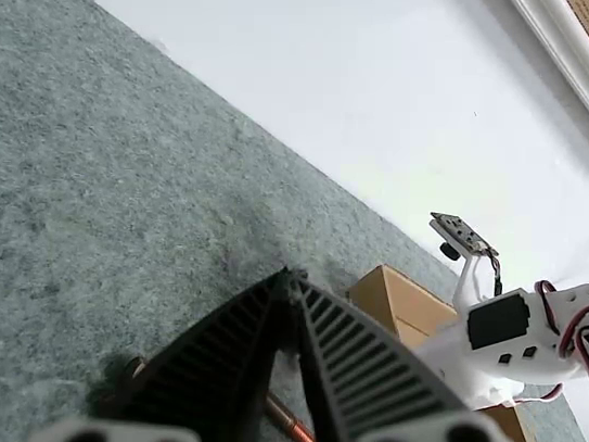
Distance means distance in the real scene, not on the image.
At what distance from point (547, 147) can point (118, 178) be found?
440 millimetres

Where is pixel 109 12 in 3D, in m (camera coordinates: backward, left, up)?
(-0.395, 0.149, 0.167)

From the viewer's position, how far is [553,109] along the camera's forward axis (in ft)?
1.59

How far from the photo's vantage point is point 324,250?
0.42 metres

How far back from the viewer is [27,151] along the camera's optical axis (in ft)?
0.84

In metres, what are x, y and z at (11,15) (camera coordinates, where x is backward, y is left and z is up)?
(-0.309, 0.177, 0.128)

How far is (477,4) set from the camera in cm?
41.0

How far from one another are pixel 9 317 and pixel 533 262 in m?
0.61

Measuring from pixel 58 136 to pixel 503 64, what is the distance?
0.38 meters

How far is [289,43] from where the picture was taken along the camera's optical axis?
42.3cm

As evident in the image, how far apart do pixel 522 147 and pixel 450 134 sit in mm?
85

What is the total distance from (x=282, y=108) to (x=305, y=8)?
9.4cm

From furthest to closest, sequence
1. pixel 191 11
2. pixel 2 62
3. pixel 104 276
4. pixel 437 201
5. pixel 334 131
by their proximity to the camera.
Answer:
1. pixel 437 201
2. pixel 334 131
3. pixel 191 11
4. pixel 2 62
5. pixel 104 276

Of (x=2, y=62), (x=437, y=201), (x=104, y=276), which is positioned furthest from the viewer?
(x=437, y=201)

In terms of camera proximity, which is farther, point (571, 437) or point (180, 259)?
point (571, 437)

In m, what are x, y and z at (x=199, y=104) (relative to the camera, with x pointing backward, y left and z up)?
(-0.413, 0.080, 0.098)

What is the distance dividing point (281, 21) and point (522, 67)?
230 mm

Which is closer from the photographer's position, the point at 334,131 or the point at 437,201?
the point at 334,131

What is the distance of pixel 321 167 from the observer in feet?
1.69

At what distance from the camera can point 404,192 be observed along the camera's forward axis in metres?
0.55

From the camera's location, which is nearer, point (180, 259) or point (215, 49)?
point (180, 259)

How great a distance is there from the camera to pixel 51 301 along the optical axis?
21.7 centimetres

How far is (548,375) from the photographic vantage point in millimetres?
252
